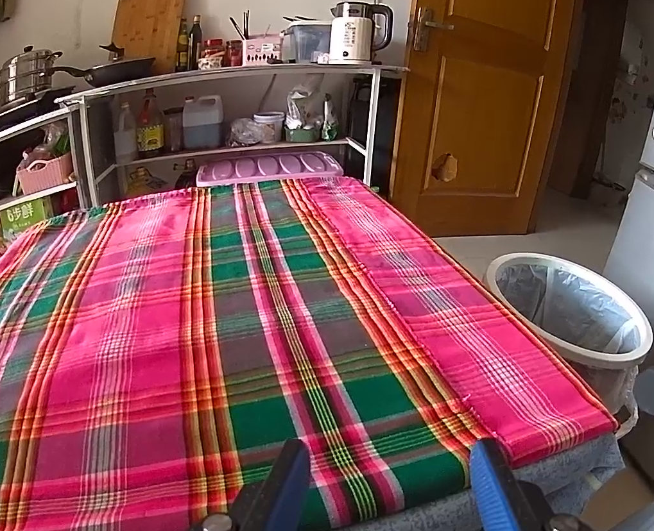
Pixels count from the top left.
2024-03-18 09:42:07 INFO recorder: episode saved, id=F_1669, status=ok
<question>closest to cam between pixel 540,375 and pixel 544,79?</question>
<answer>pixel 540,375</answer>
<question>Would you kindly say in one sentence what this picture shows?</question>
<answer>The picture shows a robot or hand-held gripper facing a cloth-covered table in a room with kitchen shelving and a door.</answer>
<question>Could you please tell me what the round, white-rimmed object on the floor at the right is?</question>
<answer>A lined trash bin.</answer>
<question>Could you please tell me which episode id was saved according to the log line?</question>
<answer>The saved episode id is F_1669.</answer>
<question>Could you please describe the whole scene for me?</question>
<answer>This looks like a kitchen, with a brightly coloured checked cloth spread over a table in the foreground. Behind it are metal shelves holding bottles, containers and cookware, and to the right there are a wooden door and a lined bin. The tips of a black and blue gripper show at the bottom edge.</answer>
